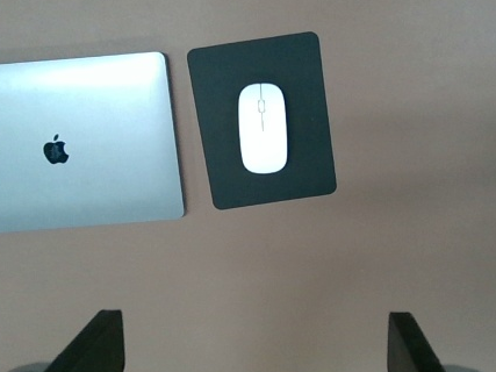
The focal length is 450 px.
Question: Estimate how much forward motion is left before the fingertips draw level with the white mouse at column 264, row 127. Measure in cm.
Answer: 40.1

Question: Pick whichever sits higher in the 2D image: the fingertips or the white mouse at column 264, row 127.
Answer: the white mouse at column 264, row 127

